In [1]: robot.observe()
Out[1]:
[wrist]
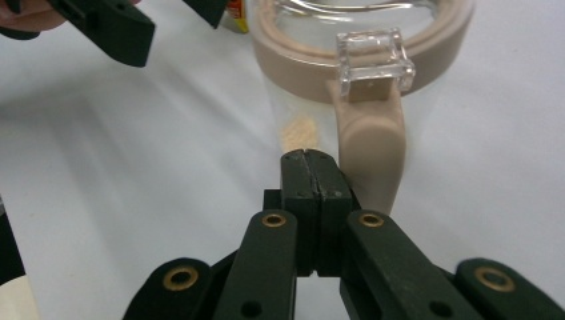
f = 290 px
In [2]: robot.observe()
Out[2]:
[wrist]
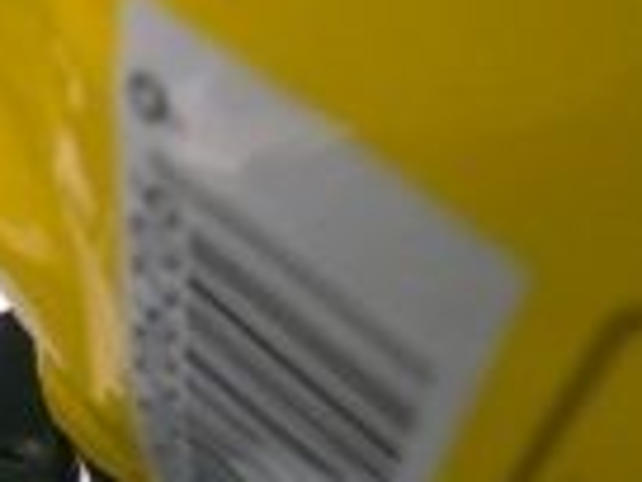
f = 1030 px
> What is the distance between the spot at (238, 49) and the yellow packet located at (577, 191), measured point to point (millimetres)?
16
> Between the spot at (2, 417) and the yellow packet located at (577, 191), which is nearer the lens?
yellow packet located at (577, 191)
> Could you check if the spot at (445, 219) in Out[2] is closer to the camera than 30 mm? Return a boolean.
False
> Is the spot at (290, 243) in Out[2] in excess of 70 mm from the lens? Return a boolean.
False
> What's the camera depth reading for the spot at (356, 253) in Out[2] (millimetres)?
50
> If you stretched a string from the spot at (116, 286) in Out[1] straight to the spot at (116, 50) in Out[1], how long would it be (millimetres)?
124
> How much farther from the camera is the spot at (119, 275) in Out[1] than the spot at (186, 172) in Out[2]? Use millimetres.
107
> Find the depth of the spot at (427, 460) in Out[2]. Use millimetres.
54
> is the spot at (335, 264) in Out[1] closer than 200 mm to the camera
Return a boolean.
True
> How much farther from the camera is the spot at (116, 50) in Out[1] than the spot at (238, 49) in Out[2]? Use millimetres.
56
